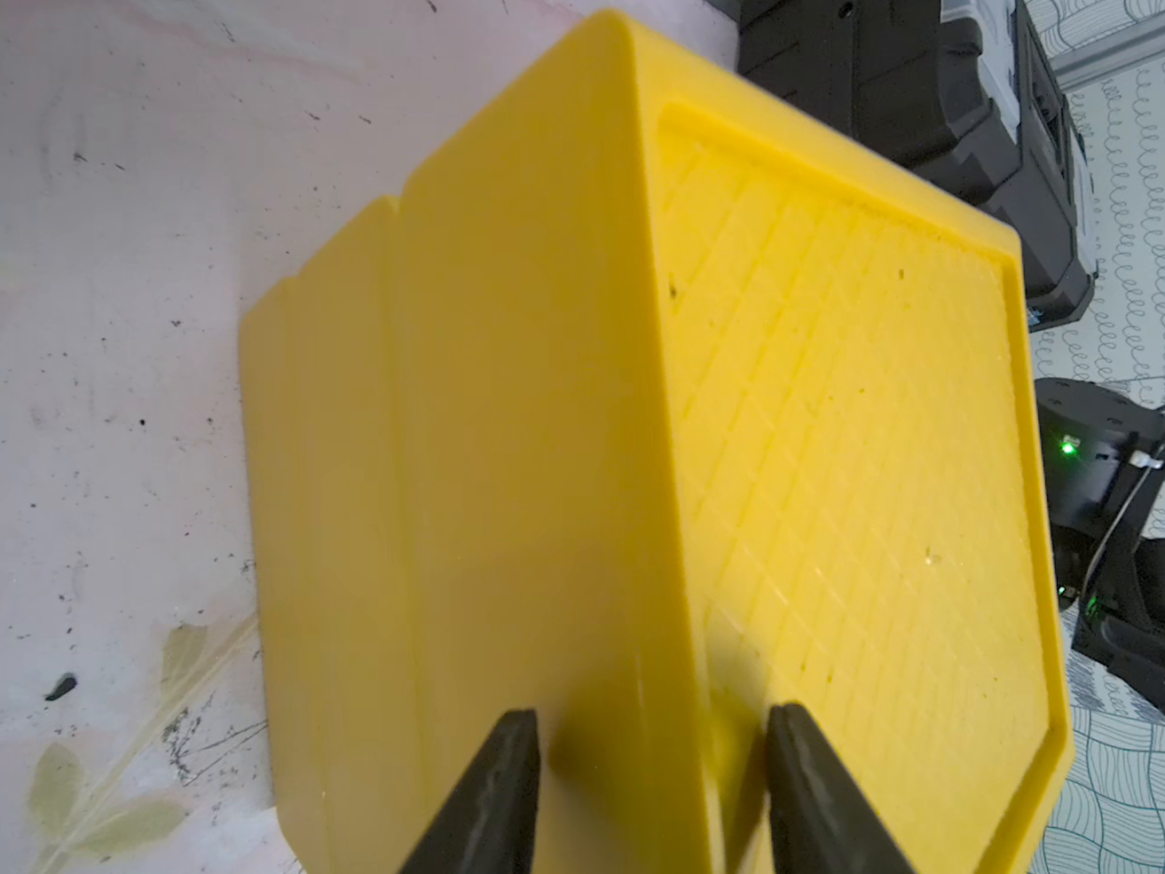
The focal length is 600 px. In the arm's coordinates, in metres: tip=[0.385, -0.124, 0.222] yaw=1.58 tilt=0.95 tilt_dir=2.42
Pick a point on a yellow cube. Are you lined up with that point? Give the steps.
Yellow cube: pixel (822, 394)
Going straight down, the gripper lands at: (656, 745)
Offset right in the image ~ 0.030 m
Offset up in the image ~ 0.056 m
Image right, in the arm's axes = (cos(yaw), sin(yaw)) = (cos(1.58), sin(1.58)) = (-0.009, 1.000)
Image up, in the arm's axes = (-sin(yaw), cos(yaw)) = (-1.000, -0.009)
Move = offset right * image right + offset up * image up = 0.030 * (-0.009, 1.000) + 0.056 * (-1.000, -0.009) = (-0.056, 0.029) m
New position = tip + move = (0.385, -0.124) + (-0.056, 0.029) = (0.329, -0.095) m
Distance to move = sqrt((-0.056)**2 + 0.029**2) = 0.063 m
Lined up (within 0.02 m)? 0.063 >= 0.02, so no
